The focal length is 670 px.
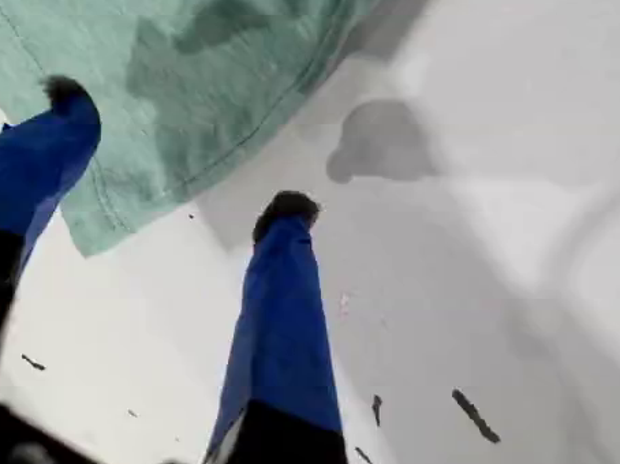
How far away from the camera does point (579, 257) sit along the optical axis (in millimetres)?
147

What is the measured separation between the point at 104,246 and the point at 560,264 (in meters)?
0.133

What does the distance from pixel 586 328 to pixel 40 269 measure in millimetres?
175

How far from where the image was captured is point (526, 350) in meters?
0.161

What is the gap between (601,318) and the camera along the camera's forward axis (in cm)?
15.0

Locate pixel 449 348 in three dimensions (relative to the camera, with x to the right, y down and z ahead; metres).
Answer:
(0.035, 0.029, 0.170)

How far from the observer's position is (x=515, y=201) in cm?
14.8

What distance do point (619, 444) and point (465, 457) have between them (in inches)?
1.52

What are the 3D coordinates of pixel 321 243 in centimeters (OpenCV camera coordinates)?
(0.3, 0.3, 17.4)

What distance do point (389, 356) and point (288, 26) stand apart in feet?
0.289

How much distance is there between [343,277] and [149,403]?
103mm

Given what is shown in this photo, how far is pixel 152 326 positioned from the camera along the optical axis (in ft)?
0.714

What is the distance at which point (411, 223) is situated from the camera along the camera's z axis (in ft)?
0.526

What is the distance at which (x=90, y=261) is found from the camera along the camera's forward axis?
21.7 cm

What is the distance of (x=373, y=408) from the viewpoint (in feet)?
0.624

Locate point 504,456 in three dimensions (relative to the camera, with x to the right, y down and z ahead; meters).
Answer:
(0.050, 0.058, 0.177)

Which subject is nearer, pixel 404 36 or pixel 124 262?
pixel 404 36

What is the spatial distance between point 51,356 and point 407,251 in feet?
0.514

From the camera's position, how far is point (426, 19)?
14.1cm

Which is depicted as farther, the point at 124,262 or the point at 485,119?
the point at 124,262
